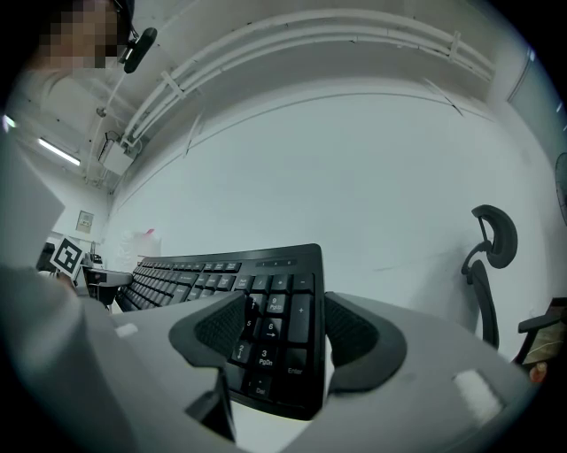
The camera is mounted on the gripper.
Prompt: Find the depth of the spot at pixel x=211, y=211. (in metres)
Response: The estimated depth of the spot at pixel x=211, y=211 from the camera is 0.695m.

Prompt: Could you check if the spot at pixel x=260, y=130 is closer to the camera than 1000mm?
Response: Yes

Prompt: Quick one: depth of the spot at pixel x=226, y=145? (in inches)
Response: In camera coordinates, the spot at pixel x=226, y=145 has a depth of 32.5in.

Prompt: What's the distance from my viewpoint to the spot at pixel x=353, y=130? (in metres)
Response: The spot at pixel x=353, y=130 lies at roughly 0.576m from the camera.

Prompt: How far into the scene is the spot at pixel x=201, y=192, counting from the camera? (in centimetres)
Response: The spot at pixel x=201, y=192 sits 76.6cm from the camera.

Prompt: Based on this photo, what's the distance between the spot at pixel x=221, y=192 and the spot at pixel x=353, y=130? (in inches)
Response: Going straight from the spot at pixel x=221, y=192 to the spot at pixel x=353, y=130 covers 31.4in.

